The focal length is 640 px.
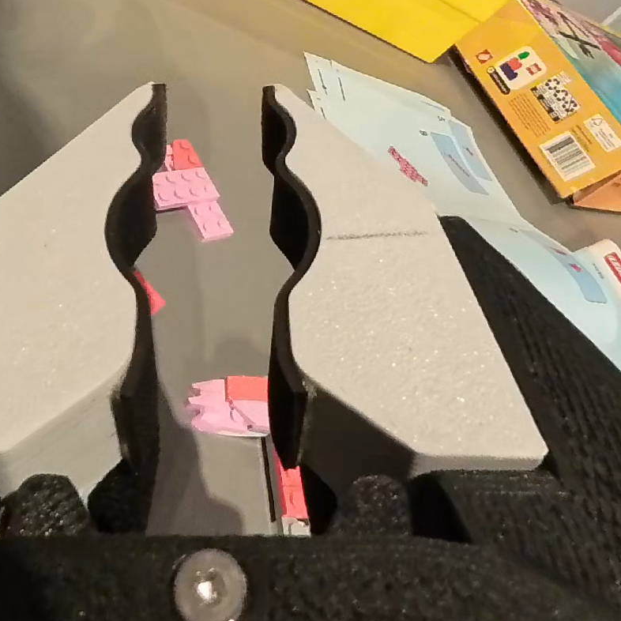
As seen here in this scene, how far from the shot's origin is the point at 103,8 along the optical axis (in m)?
0.29

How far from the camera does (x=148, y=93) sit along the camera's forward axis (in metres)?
0.12

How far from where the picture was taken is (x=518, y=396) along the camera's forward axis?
78 mm

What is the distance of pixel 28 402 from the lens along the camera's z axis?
70 mm

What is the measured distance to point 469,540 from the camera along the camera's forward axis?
2.63 inches

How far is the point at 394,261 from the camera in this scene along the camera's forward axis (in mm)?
90

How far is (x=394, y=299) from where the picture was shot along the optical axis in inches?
3.38
